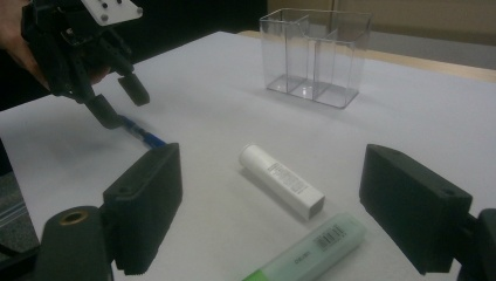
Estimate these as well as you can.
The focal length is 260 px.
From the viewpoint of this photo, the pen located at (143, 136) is thirty-one centimetres away.
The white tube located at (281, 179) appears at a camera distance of twenty-two centimetres.
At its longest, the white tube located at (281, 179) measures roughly nine centimetres.
